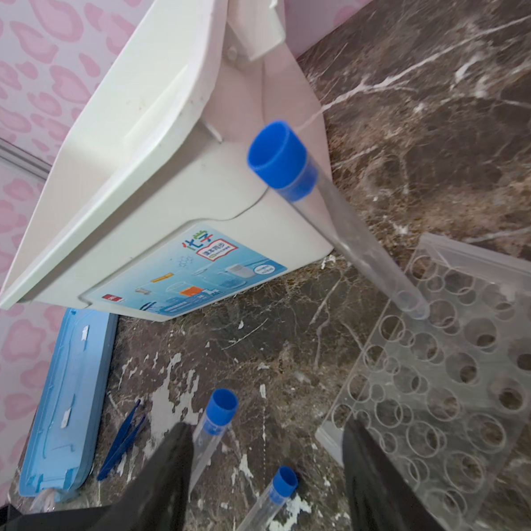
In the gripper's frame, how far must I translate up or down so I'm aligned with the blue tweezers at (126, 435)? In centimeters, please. down 25.5 cm
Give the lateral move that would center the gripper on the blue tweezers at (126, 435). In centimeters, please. left 16.9 cm
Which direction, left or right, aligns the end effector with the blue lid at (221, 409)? left
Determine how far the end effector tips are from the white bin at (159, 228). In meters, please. 0.144 m
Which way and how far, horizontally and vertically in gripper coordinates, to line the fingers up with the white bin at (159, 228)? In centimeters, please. left 6.7 cm and up 2.0 cm
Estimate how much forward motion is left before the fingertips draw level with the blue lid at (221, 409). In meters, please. 0.048 m
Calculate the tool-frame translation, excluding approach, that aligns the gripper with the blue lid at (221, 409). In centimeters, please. left 2.1 cm and down 4.6 cm
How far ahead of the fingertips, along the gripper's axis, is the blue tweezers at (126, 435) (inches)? 7.2 in
